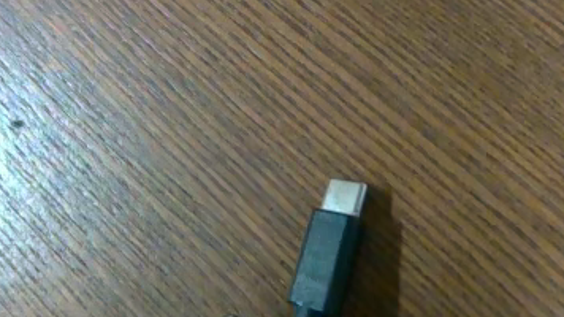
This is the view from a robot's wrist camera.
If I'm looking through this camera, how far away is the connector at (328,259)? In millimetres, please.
94 mm
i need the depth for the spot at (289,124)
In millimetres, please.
105 mm
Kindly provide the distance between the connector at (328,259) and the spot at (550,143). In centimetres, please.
4.7 cm
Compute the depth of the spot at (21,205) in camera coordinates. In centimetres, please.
11.5 cm
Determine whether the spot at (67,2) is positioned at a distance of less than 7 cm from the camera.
no
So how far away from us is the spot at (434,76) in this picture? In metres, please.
0.101 m
